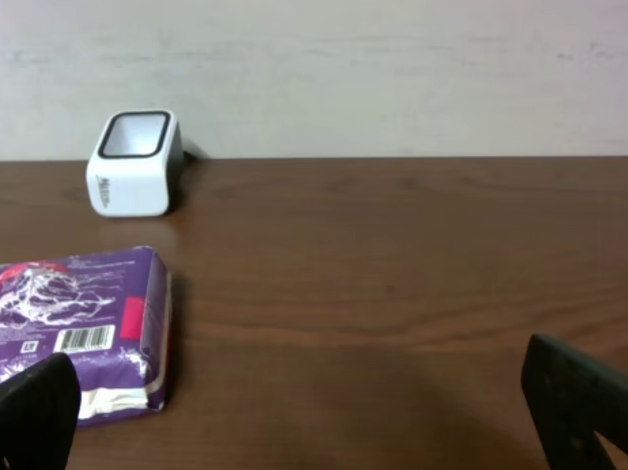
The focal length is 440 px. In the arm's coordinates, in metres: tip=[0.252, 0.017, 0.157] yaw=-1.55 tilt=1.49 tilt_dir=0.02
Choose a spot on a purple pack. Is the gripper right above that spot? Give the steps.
Purple pack: pixel (80, 306)
Where the gripper would land: below the image
Offset right in the image ≈ -0.139 m
Offset up in the image ≈ 0.153 m
Image right, in the arm's axes = (cos(yaw), sin(yaw)) = (cos(-1.55), sin(-1.55)) = (0.021, -1.000)
Image up, in the arm's axes = (-sin(yaw), cos(yaw)) = (1.000, 0.021)
Move = offset right × image right + offset up × image up = -0.139 × (0.021, -1.000) + 0.153 × (1.000, 0.021) = (0.150, 0.142) m
Goal = tip + move = (0.252, 0.017) + (0.150, 0.142) = (0.402, 0.159) m
Distance to move = √(0.150² + 0.142²) = 0.207 m
Lined up (within 0.02 m)? 0.207 ≥ 0.02, so no
